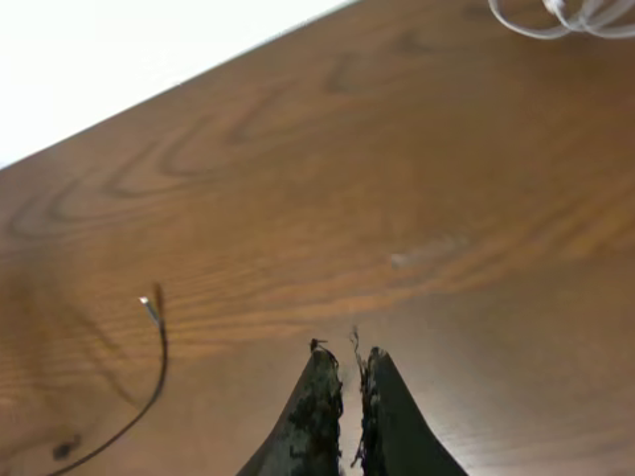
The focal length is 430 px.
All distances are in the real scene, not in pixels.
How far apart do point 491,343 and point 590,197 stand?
6.44 inches

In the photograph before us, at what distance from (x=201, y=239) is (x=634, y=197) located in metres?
0.460

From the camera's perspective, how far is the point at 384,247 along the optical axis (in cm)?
44.8

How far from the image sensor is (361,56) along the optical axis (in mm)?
488

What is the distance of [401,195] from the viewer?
1.471 ft

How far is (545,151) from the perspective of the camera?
1.310 feet

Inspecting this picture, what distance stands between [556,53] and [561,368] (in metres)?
0.303

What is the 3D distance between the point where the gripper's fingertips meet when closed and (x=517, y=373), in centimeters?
35.3

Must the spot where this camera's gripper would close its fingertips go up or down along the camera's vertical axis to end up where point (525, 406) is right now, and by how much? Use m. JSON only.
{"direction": "down", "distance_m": 0.119}

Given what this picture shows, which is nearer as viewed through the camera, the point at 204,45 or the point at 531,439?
the point at 531,439

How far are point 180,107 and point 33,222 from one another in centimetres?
28.7

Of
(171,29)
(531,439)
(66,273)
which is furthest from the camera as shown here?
(66,273)

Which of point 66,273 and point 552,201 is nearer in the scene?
point 552,201

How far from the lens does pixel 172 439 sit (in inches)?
20.22

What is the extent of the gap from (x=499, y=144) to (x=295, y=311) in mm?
275

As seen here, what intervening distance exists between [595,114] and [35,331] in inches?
29.07

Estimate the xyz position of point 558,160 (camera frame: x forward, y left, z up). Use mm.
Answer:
(394, -231, 74)

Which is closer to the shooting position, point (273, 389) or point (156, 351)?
point (273, 389)

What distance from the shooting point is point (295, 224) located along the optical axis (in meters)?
0.491

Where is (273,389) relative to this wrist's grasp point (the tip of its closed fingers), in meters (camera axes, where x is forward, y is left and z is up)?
(0.379, 0.054, -0.131)

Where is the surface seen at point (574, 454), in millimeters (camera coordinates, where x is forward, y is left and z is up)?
(359, -225, -189)

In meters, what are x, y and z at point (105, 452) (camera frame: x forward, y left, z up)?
(0.548, 0.262, -0.267)

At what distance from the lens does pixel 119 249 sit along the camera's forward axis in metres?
0.583

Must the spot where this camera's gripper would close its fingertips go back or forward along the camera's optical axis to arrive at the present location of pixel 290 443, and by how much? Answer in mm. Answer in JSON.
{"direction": "back", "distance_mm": 36}

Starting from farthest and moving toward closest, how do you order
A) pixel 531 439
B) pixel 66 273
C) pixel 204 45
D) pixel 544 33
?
1. pixel 66 273
2. pixel 204 45
3. pixel 544 33
4. pixel 531 439

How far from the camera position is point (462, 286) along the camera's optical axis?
0.413 metres

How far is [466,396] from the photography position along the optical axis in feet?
1.308
